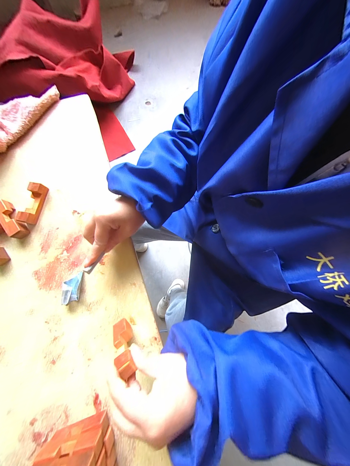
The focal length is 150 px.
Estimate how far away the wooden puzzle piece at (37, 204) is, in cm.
28.3
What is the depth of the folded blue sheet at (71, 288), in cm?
25.8
